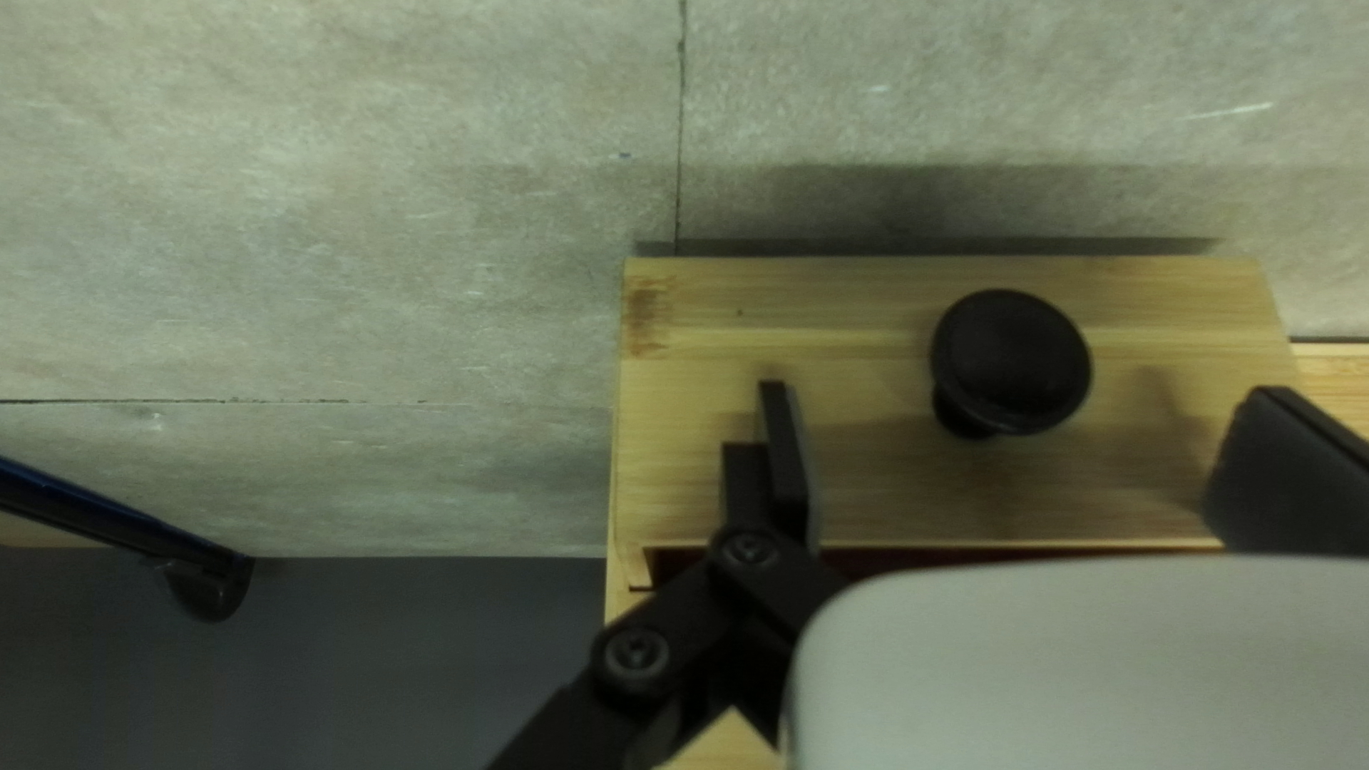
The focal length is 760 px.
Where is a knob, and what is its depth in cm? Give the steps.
Position in the image: (1017, 357)
Opposite edges: (930, 367), (1090, 357)
Size in pixels = √((1090 - 930)² + (367 - 357)²) = 160 px
Physical size ≈ 3.2 cm
Distance from the camera = focal length × physical size / size in pixels = 760 × 3.2 / 160 = 15.2 cm
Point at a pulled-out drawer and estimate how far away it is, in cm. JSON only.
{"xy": [857, 315], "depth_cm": 17.6}
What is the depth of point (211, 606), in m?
0.523
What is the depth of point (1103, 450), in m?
0.165
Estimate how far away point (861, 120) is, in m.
0.156
